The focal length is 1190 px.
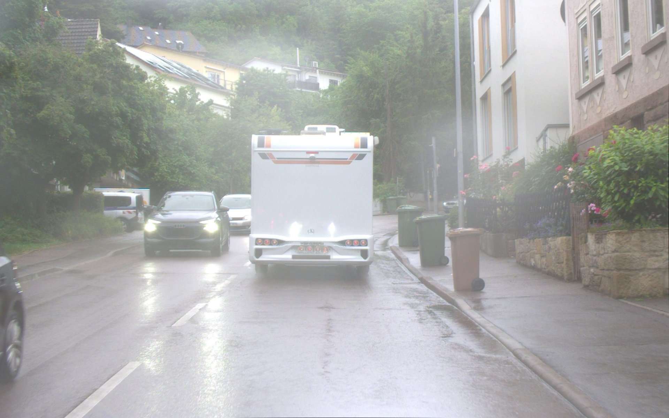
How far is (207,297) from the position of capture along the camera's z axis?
18.2 meters

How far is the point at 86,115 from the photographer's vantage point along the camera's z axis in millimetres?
34017

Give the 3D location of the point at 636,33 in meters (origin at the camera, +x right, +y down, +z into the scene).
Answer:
(5.78, -3.24, 22.73)

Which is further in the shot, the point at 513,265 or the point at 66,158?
the point at 66,158

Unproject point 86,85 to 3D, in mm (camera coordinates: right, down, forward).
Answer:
(-7361, -3562, 35802)

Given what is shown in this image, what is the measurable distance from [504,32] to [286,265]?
71.6 ft

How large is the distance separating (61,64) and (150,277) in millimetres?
12955

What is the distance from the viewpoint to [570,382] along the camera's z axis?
31.0 feet

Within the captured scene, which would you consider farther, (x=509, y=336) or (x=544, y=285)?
(x=544, y=285)

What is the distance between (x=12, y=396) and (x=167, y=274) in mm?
13885

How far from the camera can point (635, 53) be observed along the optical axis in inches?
889

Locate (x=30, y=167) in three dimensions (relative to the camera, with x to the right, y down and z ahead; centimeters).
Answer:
(-853, -106, 3372)

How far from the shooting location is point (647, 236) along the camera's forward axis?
15.2 meters

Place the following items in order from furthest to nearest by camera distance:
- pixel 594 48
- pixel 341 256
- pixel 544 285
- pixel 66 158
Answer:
pixel 66 158 → pixel 594 48 → pixel 341 256 → pixel 544 285

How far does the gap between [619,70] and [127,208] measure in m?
32.4

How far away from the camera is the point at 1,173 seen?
108 ft

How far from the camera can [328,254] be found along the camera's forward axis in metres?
21.0

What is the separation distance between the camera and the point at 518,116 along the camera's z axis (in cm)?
3940

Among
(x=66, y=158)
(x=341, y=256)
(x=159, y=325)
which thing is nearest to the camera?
(x=159, y=325)

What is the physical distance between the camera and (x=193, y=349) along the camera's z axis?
11.8 metres

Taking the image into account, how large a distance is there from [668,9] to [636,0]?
8.55 ft

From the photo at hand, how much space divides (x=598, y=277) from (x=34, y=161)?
20216mm

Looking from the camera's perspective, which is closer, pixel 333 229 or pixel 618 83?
pixel 333 229
